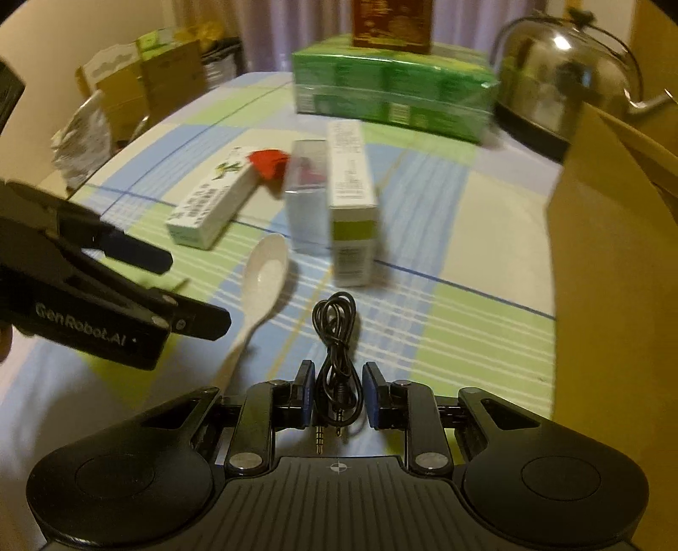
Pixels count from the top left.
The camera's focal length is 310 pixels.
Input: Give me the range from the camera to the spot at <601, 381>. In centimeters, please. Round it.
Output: 11 cm
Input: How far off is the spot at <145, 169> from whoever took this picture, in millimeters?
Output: 335 mm
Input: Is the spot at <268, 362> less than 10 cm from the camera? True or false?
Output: false
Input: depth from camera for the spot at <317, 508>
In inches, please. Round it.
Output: 2 in
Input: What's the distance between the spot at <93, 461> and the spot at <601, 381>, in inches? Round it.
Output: 8 in
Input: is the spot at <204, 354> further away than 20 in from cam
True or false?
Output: false
